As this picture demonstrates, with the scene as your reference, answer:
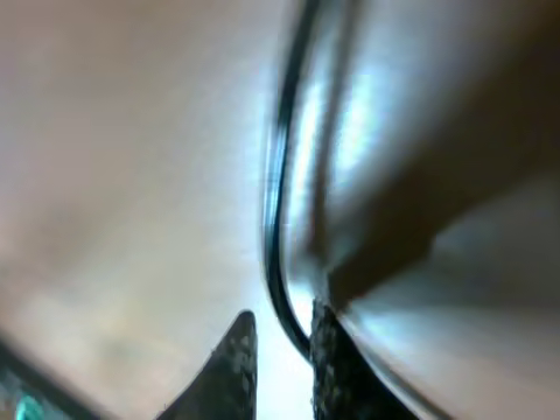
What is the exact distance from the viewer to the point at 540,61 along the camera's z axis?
5.1 centimetres

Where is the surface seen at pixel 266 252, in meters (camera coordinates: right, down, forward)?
(-0.004, 0.011, 0.100)

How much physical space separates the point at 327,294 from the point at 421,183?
0.042 meters

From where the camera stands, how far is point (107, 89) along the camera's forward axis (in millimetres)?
93

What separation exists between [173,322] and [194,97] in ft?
0.335

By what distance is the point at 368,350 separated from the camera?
0.103 m

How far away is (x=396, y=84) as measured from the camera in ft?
0.199

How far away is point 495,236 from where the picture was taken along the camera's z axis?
0.067 meters

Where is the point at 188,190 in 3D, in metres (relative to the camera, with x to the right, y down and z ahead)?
(-0.024, -0.005, 0.100)

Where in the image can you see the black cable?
(274, 210)

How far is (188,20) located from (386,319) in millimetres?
79

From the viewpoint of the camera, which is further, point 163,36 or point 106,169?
point 106,169

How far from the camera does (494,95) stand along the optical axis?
55 millimetres

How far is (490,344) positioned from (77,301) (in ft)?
0.618

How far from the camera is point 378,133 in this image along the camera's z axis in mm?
67

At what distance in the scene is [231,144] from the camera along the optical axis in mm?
84

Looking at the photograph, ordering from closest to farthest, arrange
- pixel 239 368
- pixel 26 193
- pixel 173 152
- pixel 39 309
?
1. pixel 239 368
2. pixel 173 152
3. pixel 26 193
4. pixel 39 309

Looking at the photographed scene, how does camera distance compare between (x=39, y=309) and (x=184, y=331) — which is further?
(x=39, y=309)
